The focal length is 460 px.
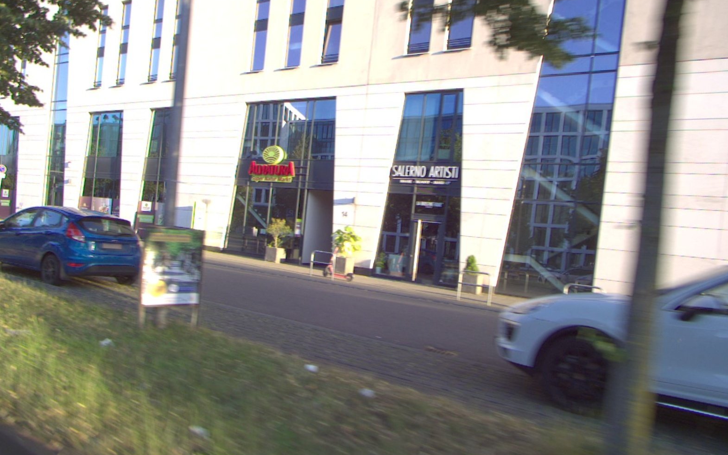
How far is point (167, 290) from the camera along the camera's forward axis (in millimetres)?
5198

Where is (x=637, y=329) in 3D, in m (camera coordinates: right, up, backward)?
(1.55, -0.56, -2.61)

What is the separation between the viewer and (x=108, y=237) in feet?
28.0

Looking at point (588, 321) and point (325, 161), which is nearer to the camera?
point (588, 321)

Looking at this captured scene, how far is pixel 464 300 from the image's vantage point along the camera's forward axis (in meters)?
13.3

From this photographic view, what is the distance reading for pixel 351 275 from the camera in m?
15.0

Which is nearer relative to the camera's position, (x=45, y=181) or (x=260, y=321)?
(x=260, y=321)

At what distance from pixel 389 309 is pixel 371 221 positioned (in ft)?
25.4

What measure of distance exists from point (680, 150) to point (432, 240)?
23371mm

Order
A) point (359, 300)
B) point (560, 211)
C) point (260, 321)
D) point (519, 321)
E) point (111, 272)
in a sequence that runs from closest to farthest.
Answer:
1. point (519, 321)
2. point (260, 321)
3. point (111, 272)
4. point (359, 300)
5. point (560, 211)

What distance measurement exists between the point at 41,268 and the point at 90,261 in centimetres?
101

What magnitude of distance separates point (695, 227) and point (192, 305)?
45.7 feet

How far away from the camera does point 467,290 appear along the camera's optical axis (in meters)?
15.2

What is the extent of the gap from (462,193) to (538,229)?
163 inches

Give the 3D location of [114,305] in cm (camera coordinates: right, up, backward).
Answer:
(-379, -113, -677)

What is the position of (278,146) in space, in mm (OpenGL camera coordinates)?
(-3850, 3478, -20554)

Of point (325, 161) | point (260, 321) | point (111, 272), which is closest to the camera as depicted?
point (260, 321)

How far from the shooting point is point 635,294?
2.67 metres

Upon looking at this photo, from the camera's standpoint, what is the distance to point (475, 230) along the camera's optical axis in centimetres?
1605

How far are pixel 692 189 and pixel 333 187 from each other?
12.0 metres

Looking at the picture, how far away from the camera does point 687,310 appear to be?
4.24 metres

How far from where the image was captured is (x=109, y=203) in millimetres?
25704

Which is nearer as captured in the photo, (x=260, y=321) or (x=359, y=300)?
(x=260, y=321)
